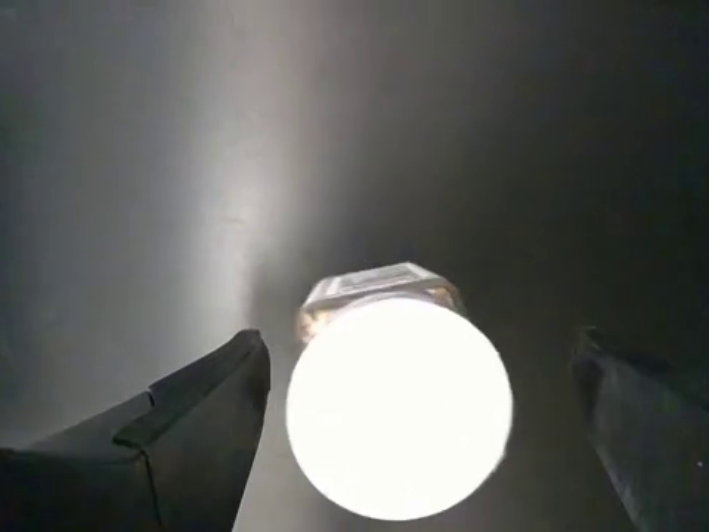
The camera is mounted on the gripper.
How far off is the spot at pixel x=244, y=123 from whoever took this picture? Report lengths in mm.
About 198 millimetres from the camera.
Please give distance of the spot at pixel x=476, y=55 from the spot at pixel x=151, y=274. Report lengths in mm.
Somewhere around 163 millimetres.
Measure the spot at pixel x=244, y=123 to the spot at pixel x=209, y=288, straight line. Report lengths in mm.
Around 70 millimetres, point to point.
Would the spot at pixel x=209, y=288 be more than 300 millimetres from the camera in this shot? (yes/no)
No.
What is the true 3D distance from the spot at pixel x=584, y=158 to the spot at pixel x=15, y=358? Report lengths in mm.
Just about 254 millimetres.
Is it more than 100 millimetres from the camera to the spot at pixel x=476, y=55? (yes/no)
Yes.
